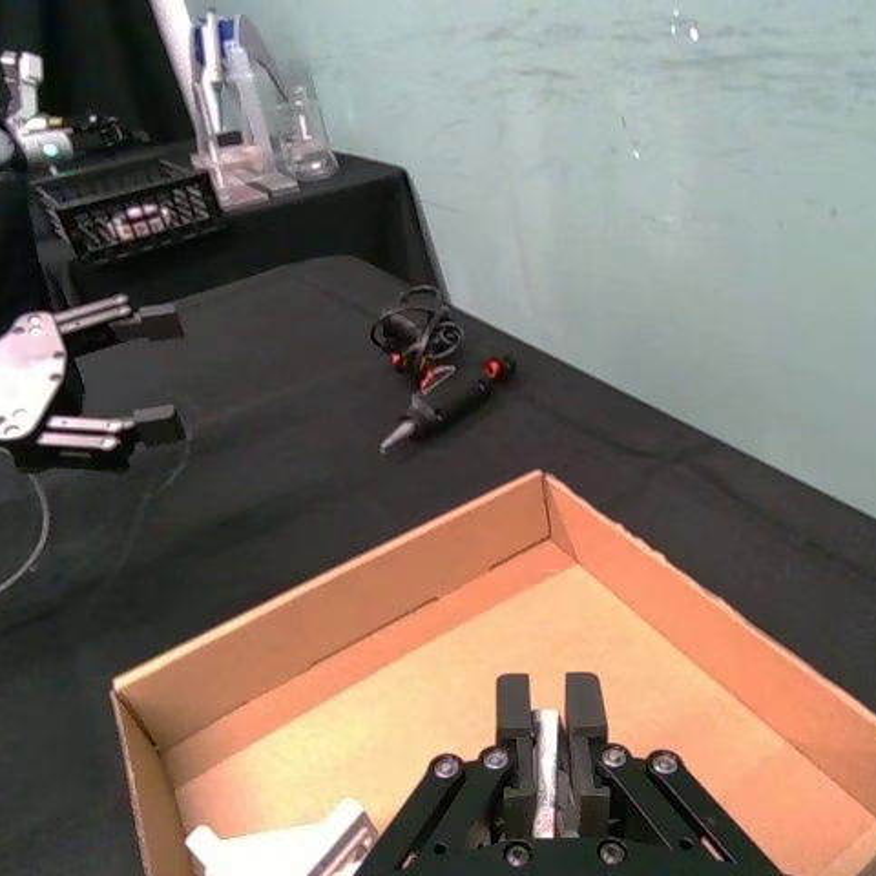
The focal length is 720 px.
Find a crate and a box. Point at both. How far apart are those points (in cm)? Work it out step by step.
Crate: pixel (119, 210), depth: about 103.4 cm
Box: pixel (322, 698), depth: about 30.0 cm
Gap across the image: about 64.4 cm
Depth gap = 103.4 - 30.0 = 73.4 cm
Straight-line distance = sqrt(gap across the image^2 + depth gap^2) = sqrt(64.4^2 + 73.4^2) = 97.6 cm
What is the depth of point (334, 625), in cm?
31.3
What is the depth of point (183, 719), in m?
0.287
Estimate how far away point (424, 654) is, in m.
0.313
